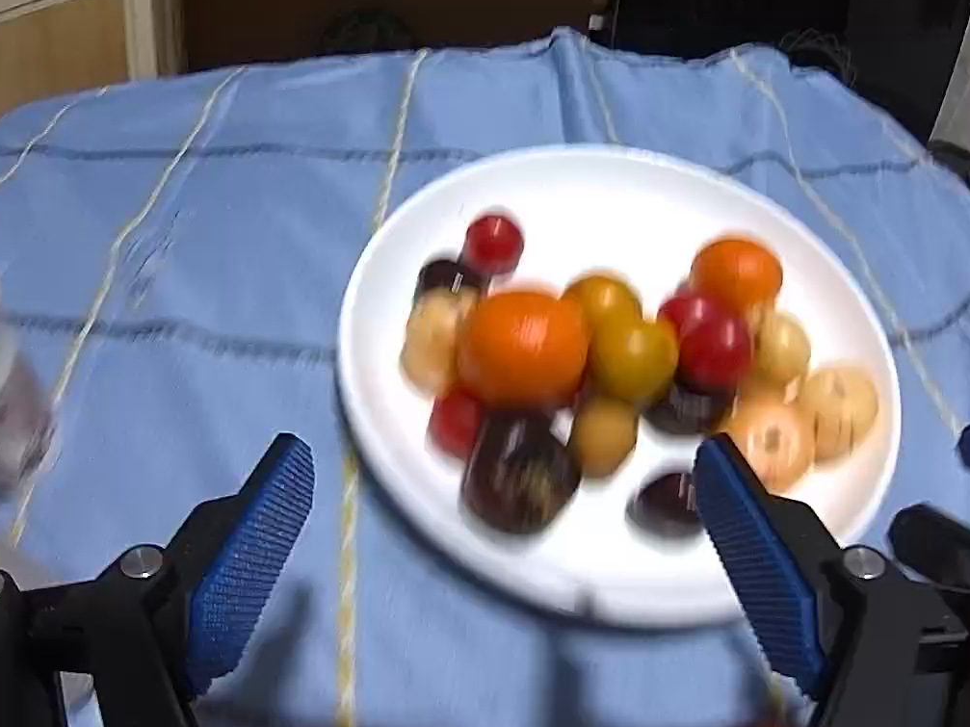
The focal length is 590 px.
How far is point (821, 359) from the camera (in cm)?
27.0
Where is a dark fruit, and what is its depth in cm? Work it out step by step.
Location: (523, 475)
Opposite edges: (502, 530), (543, 414)
Size in the image = sqrt((543 - 502)^2 + (530 - 414)^2) = 123 px
Physical size: about 4.3 cm
Depth = focal length * physical size / size in the image = 590 * 4.3 / 123 = 20.6 cm
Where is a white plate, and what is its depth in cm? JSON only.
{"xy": [636, 215], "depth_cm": 32.9}
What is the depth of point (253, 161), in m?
0.363
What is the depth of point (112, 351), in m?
0.248
